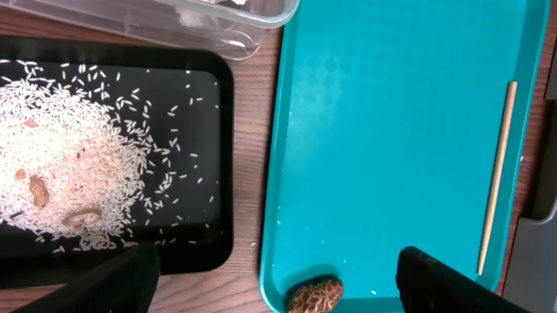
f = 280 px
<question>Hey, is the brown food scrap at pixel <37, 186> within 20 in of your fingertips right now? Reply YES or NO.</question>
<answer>YES</answer>
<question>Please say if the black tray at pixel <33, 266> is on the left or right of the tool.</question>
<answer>Confirmed: left.</answer>
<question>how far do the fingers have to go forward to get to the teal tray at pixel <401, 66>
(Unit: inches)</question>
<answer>9.7 in forward.</answer>
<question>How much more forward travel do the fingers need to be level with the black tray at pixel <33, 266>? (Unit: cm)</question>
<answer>About 10.4 cm along the axis.</answer>
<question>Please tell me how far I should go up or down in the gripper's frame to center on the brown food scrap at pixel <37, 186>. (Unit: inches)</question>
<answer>It's 2.1 in down in the gripper's frame.</answer>
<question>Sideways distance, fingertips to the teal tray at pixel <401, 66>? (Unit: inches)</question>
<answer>About 5.2 in to the right, I think.</answer>
